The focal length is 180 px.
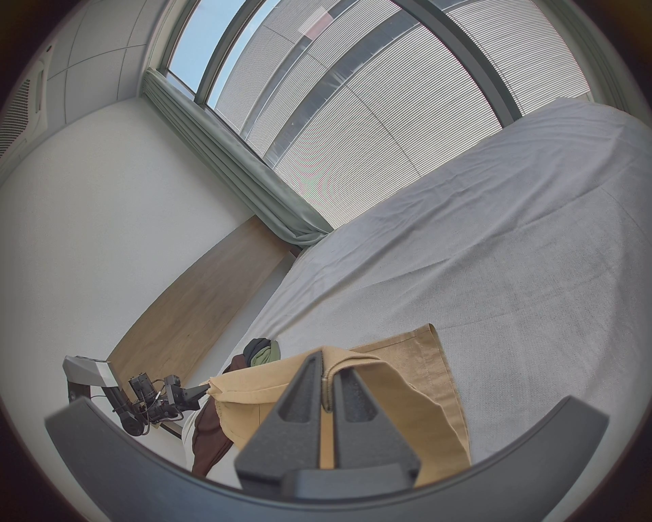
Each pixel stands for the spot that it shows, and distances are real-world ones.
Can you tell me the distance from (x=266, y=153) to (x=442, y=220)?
1204 millimetres

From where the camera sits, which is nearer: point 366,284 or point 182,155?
point 366,284

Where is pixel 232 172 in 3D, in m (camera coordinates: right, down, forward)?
(-0.674, -0.642, 1.104)

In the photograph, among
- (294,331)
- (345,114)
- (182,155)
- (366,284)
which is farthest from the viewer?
(182,155)

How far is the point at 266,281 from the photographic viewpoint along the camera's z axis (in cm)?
115.3

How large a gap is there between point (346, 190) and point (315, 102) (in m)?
0.579

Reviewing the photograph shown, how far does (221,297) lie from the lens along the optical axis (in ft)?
3.008

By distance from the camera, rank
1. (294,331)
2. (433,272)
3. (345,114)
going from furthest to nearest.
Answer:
(345,114) → (294,331) → (433,272)

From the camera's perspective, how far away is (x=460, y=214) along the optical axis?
1.161 feet

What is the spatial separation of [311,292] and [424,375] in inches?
20.38

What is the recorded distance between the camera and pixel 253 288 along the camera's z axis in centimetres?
106.5

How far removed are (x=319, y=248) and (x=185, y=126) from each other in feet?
4.830

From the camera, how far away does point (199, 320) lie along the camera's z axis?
2.586ft

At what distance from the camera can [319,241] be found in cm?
124.9

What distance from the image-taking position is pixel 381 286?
39.4cm

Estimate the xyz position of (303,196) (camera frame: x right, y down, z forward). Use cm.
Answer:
(-16.2, -46.9, 122.0)

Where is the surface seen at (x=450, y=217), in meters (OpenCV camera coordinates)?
(0.315, -0.110, 0.377)

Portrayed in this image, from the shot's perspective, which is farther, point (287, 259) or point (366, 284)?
point (287, 259)

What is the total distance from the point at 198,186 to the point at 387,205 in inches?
51.96

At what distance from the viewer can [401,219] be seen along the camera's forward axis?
22.90 inches

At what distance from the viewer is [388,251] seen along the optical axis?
48.0 cm

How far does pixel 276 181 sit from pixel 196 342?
1097 mm
